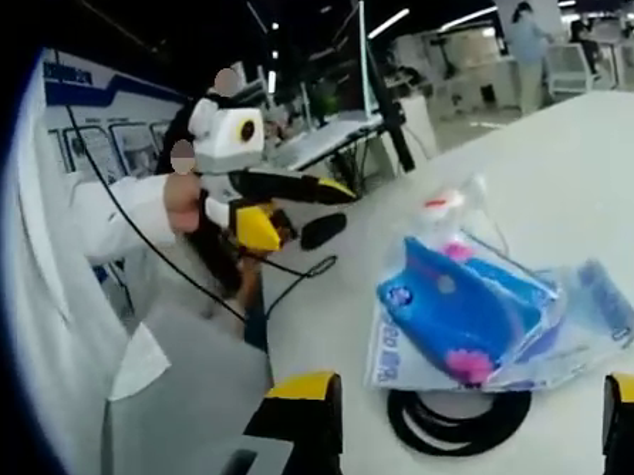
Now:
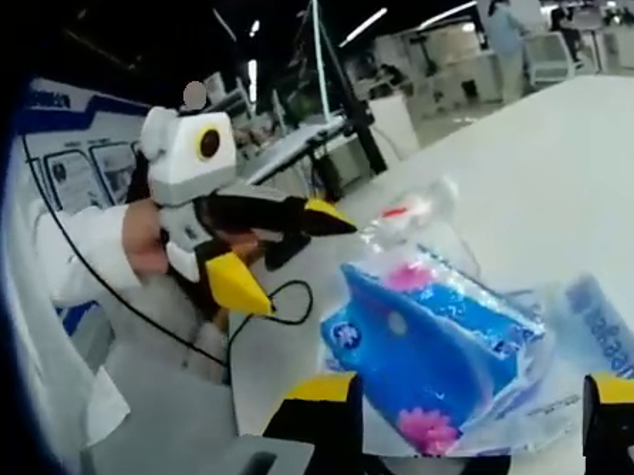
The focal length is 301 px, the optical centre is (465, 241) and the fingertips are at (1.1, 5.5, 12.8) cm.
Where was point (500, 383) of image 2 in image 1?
[528, 328]
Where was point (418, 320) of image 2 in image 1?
[467, 281]
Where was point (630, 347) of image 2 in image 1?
[625, 312]
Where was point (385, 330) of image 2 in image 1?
[435, 291]
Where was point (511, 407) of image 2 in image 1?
[534, 352]
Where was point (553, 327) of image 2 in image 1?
[566, 295]
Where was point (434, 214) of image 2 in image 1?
[468, 205]
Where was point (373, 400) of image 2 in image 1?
[420, 345]
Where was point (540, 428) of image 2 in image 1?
[557, 368]
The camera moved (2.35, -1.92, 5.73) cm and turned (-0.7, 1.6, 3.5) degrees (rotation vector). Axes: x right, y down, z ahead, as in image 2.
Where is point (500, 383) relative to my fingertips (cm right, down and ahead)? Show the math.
In image 1: (528, 328)
Lens distortion: too large to triangulate
Estimated depth ≈ 13.8 cm
Right of the camera ≈ 1.7 cm
Down from the camera ≈ 7.1 cm
From the fingertips = (right, down, depth) - fingertips = (1.7, 7.1, 13.8) - (1.1, 5.5, 12.8) = (0.6, 1.6, 1.0) cm
Would closing now pinch that exact spot? maybe
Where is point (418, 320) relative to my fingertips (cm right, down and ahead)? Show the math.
In image 1: (467, 281)
Lens distortion: small
Corrected for the turn = (467, 281) rotated by (0.7, -1.6, -3.5) degrees = (461, 277)
Parallax in x = 461 - 418 = 43 px
Pixels from centre = 461 - 465 = -4 px
Depth = (focal length · move right - pixels from centre · move ahead) / parallax = (301 · 2.35 - (-4) · 5.73) / 43 = (707.35 - (-22.92)) / 43 = 730.27 / 43 = 17.0 cm
Right of the camera ≈ -2.8 cm
Down from the camera ≈ 4.6 cm
From the fingertips = (right, down, depth) - fingertips = (-2.8, 4.6, 17.0) - (1.1, 5.5, 12.8) = (-3.9, -0.9, 4.2) cm
Would closing now pinch that exact spot? no
